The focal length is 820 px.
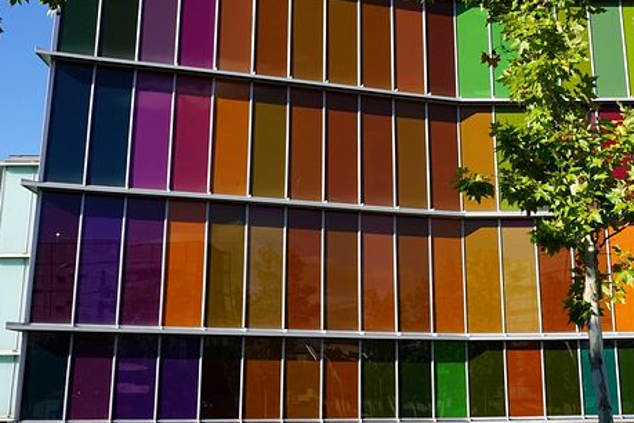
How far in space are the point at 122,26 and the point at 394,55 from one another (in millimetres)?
10131

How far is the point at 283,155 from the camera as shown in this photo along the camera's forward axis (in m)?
29.4

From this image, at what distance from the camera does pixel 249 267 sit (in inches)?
1122

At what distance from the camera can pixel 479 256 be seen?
30.8 m

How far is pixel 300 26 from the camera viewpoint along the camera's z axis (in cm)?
3021

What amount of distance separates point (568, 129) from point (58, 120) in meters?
21.1

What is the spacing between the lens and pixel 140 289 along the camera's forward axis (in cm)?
2725

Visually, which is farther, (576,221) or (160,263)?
(160,263)

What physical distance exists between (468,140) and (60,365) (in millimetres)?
16346

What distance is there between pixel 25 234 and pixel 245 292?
16623 millimetres

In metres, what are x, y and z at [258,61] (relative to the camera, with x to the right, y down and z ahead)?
(-2.08, -5.46, 29.59)

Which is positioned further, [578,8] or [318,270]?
[318,270]

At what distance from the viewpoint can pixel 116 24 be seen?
28.2 m

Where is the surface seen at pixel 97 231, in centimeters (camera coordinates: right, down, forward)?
(-699, 56, 2715)

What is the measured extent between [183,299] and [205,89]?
7.21m

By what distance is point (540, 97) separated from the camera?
9657 millimetres

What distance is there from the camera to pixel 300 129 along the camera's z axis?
29.8m

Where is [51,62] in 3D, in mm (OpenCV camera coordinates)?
(-8694, -4936, 27315)

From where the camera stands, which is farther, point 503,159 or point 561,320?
point 561,320

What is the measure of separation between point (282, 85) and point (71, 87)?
7209mm

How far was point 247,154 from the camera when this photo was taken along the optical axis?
29.0 metres
